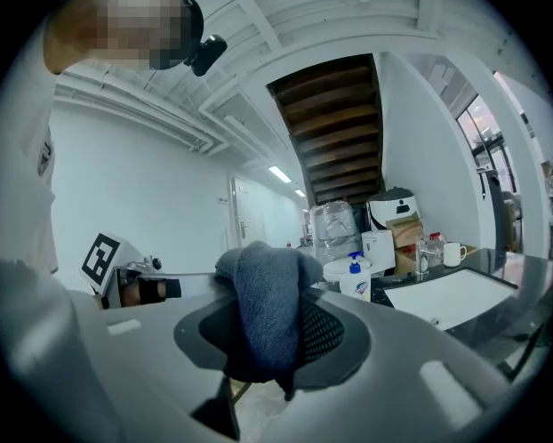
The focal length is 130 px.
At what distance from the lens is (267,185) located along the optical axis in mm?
3680

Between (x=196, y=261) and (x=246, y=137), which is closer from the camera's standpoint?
(x=196, y=261)

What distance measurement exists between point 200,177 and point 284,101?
5.158 ft

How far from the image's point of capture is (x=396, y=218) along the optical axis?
1114mm

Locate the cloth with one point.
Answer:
[265,293]

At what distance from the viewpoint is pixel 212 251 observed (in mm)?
1816

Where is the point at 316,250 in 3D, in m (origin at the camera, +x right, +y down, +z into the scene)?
(0.487, 0.358, 1.598)

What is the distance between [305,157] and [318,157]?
0.209 metres

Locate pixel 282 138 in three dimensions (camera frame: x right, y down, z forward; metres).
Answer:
(0.097, -1.403, 2.042)

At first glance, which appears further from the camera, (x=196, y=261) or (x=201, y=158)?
(x=201, y=158)

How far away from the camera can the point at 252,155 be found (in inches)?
99.51

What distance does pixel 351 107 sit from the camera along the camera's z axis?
1260mm

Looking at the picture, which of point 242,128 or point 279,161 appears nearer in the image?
point 242,128

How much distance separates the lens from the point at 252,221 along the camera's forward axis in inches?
109.88

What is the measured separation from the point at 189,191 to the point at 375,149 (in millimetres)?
2716

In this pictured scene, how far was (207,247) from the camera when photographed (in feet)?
5.733

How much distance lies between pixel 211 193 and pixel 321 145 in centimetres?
179.4

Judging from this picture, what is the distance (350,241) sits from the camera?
55.71 inches
